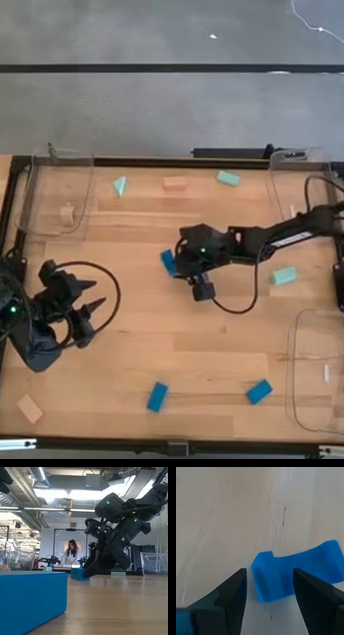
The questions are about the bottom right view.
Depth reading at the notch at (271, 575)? It's about 10.8 centimetres away.
